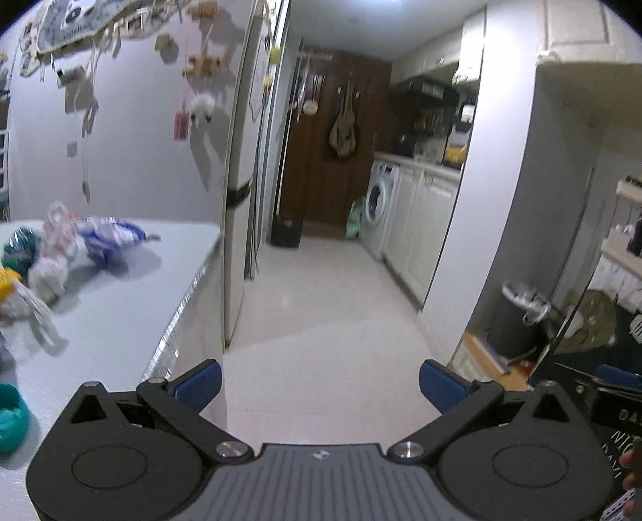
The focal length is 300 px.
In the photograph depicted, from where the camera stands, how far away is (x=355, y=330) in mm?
1606

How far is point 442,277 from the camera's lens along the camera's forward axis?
150.6 cm

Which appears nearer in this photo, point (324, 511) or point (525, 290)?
point (324, 511)

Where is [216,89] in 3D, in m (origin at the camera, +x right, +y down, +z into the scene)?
(-0.336, -0.659, 0.765)

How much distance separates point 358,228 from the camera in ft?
9.845

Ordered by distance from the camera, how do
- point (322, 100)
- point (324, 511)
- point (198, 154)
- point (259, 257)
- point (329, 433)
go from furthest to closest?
point (322, 100), point (259, 257), point (329, 433), point (198, 154), point (324, 511)

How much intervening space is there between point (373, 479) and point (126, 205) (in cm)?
117.9

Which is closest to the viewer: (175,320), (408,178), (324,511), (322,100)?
(324,511)

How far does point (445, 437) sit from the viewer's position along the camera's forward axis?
0.212ft

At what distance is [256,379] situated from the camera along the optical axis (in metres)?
1.181

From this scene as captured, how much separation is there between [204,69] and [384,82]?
2534 mm

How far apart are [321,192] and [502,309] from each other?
232.6cm

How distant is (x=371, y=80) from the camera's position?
247.6 cm

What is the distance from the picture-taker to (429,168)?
165.0 cm

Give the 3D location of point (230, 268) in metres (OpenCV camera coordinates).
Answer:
(-0.350, -0.096, 1.132)

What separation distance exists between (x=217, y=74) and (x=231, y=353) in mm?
1123

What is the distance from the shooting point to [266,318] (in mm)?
1582

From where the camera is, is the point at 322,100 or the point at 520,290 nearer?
the point at 520,290

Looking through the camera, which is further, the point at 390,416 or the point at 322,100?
the point at 322,100

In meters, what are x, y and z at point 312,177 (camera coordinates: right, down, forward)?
(-0.078, -1.184, 2.904)

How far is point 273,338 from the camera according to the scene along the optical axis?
4.735 feet

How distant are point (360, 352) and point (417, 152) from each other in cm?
230.6

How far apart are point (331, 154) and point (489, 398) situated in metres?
3.096
